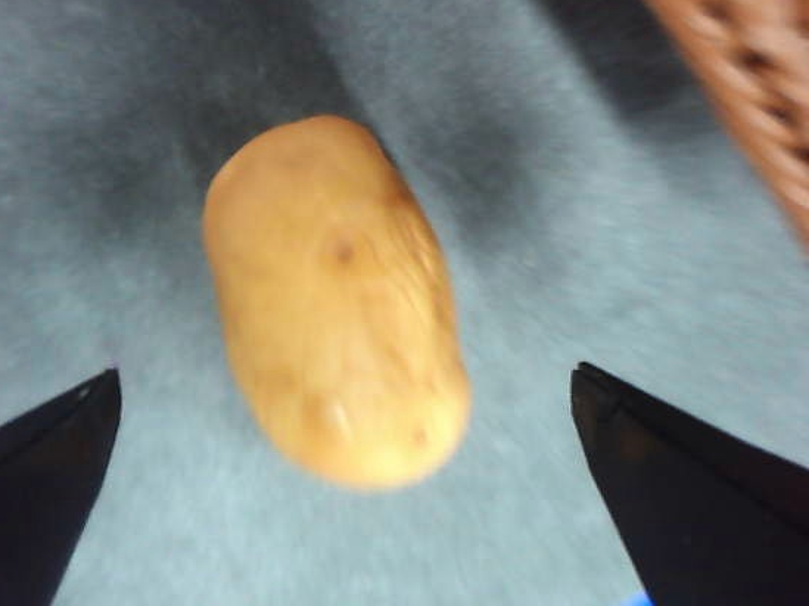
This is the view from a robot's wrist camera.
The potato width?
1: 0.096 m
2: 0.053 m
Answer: 2: 0.053 m
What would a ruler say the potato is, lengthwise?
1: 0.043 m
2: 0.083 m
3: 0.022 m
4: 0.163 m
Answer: 2: 0.083 m
